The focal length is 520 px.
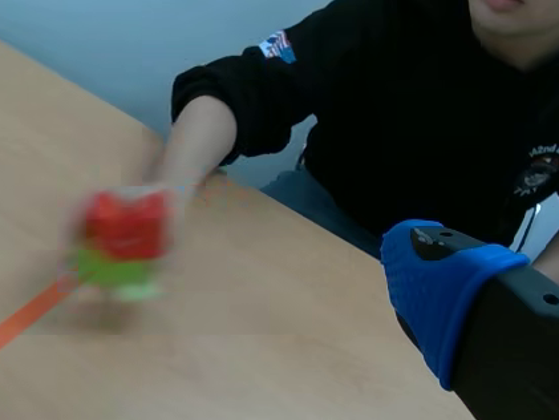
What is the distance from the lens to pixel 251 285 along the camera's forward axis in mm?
572

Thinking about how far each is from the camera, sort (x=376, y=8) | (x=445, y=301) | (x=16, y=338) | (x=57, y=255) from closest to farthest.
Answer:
(x=445, y=301)
(x=16, y=338)
(x=57, y=255)
(x=376, y=8)

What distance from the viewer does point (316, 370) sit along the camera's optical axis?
20.26 inches

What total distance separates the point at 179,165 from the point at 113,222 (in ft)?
0.642

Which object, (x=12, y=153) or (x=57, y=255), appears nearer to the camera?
(x=57, y=255)

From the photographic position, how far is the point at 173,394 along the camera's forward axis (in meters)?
0.445

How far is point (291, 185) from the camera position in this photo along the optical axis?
0.977 meters

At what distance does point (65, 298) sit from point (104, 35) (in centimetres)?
77.0

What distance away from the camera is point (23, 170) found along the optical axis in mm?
588

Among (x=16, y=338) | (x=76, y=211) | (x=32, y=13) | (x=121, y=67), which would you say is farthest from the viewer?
(x=121, y=67)

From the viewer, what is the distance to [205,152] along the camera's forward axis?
2.065 ft

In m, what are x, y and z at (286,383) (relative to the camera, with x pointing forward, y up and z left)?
(0.492, -0.165, -0.006)

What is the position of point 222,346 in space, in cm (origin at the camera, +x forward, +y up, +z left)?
(49.9, -13.3, 5.6)

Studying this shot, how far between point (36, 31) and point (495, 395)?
115.7cm

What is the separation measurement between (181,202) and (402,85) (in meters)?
0.329

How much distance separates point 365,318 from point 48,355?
0.336 meters

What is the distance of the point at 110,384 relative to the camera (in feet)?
1.417

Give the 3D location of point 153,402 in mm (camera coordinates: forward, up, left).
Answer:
(433, -165, 108)

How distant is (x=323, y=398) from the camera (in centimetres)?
49.3

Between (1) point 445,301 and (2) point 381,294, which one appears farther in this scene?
(2) point 381,294

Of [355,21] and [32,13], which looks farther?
[32,13]

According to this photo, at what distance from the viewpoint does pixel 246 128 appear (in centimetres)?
68.7

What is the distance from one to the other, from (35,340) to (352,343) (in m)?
0.316
